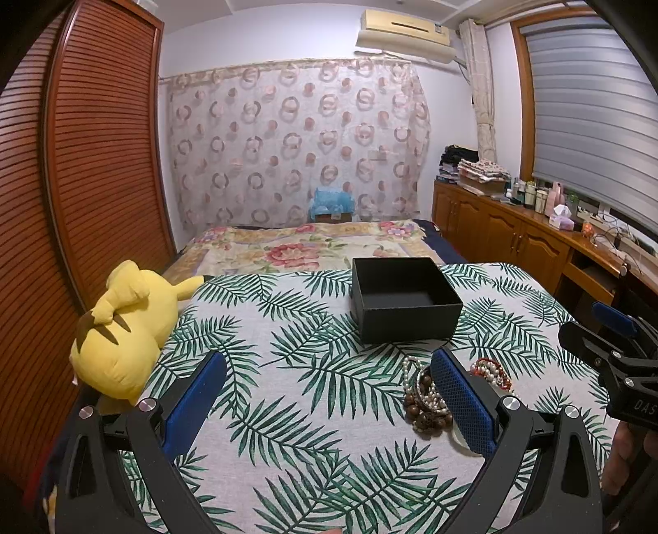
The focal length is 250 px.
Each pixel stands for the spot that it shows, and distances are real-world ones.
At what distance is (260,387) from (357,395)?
0.342 ft

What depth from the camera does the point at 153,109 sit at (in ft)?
2.727

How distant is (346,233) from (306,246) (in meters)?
0.266

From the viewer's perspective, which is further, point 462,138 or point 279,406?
point 462,138

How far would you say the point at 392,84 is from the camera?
64.60 inches

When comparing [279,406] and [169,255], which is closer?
[279,406]

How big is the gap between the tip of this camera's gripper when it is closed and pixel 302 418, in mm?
137

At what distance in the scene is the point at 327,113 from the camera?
176.4cm

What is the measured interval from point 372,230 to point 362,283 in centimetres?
113.6

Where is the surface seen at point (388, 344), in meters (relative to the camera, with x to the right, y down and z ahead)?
(0.076, 0.082, 0.303)

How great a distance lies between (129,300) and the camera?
488 millimetres

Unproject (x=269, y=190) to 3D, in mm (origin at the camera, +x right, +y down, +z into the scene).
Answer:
(-497, -757, 2027)

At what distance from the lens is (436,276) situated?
1.170ft

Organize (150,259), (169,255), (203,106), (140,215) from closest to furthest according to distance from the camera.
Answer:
1. (140,215)
2. (150,259)
3. (169,255)
4. (203,106)

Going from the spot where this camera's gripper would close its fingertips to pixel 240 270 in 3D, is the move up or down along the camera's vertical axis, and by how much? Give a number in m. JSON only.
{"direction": "up", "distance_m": 0.075}

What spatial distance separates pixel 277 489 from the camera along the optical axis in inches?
6.06

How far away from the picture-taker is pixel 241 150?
1821 mm

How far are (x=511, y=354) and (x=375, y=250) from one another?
1009 mm

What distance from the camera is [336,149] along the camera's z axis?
193.5 centimetres

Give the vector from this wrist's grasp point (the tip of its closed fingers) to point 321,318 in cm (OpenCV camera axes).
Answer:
(-0.9, 1.9, 22.1)

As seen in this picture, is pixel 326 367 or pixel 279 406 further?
pixel 326 367

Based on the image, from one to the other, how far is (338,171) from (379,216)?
1.754 feet

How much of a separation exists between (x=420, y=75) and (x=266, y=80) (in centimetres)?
133.7

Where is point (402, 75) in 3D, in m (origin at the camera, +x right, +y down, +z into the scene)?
(0.643, -1.774, 1.593)

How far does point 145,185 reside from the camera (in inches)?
36.36

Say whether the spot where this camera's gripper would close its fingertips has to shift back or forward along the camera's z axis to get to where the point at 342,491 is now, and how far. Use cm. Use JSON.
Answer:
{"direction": "forward", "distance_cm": 2.4}

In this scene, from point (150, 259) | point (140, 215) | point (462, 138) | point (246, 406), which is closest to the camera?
point (246, 406)
